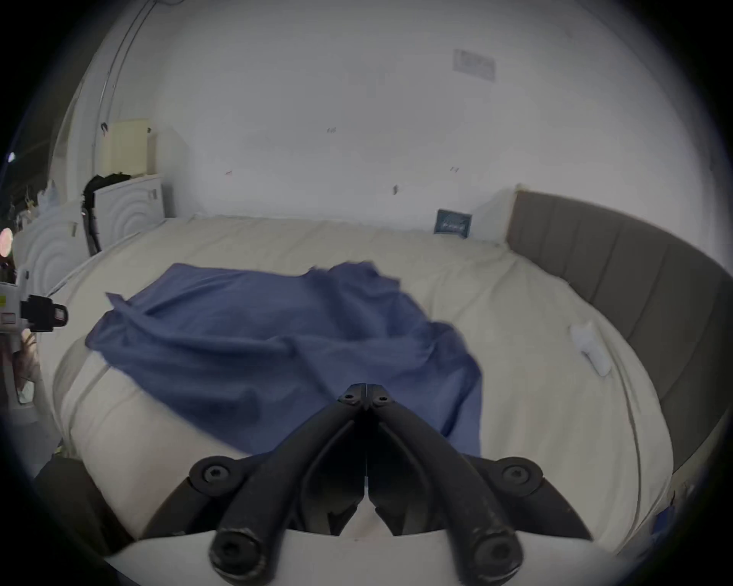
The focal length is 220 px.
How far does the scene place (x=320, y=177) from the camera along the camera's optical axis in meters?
0.99

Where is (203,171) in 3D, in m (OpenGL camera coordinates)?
(-1.072, 0.802, -1.009)

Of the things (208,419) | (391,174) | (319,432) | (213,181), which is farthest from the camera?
(213,181)

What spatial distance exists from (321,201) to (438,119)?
729 millimetres

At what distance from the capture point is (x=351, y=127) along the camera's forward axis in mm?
852

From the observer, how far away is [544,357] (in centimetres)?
25.7

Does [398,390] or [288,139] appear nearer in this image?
[398,390]

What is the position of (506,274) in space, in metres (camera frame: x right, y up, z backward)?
(0.385, 0.053, -0.519)

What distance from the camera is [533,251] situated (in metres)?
0.65

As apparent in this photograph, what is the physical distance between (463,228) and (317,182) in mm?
784

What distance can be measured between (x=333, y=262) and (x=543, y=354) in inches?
18.21

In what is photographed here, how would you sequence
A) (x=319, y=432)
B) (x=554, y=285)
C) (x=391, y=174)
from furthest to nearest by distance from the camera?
(x=391, y=174) → (x=554, y=285) → (x=319, y=432)

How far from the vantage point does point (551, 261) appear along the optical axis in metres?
0.54

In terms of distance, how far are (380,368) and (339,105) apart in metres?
1.17

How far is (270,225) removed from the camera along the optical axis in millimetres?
818

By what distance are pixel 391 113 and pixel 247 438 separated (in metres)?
1.20

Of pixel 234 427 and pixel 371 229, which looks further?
pixel 371 229

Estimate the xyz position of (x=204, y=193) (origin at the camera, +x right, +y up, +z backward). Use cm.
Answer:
(-107.9, 66.4, -108.6)

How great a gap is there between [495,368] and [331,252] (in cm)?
46.7

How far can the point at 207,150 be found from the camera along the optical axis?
937 millimetres

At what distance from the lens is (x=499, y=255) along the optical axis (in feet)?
2.24

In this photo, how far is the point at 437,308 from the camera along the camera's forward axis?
0.36 metres

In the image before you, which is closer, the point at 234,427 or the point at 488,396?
the point at 234,427
